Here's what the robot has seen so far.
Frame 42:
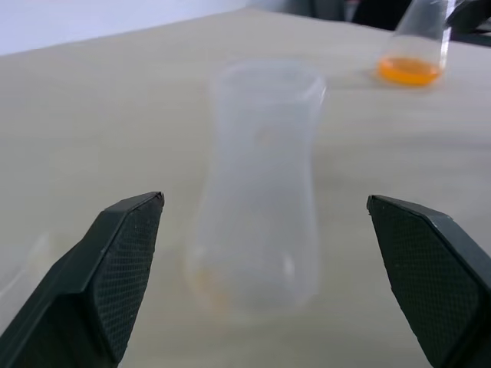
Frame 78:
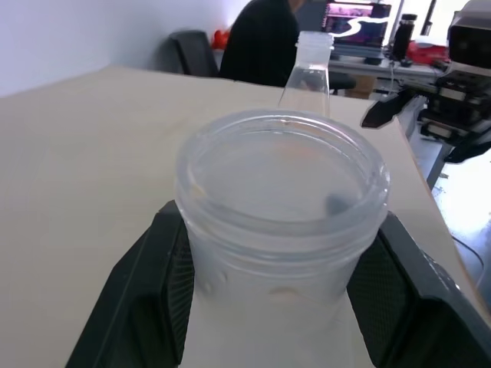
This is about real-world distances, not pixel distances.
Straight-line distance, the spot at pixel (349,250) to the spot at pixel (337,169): 0.9 inches.
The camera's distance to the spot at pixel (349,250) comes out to 2.6 inches.
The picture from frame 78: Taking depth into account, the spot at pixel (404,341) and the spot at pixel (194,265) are 1.9 inches apart.
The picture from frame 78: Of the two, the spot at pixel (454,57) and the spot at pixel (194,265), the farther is the spot at pixel (454,57).
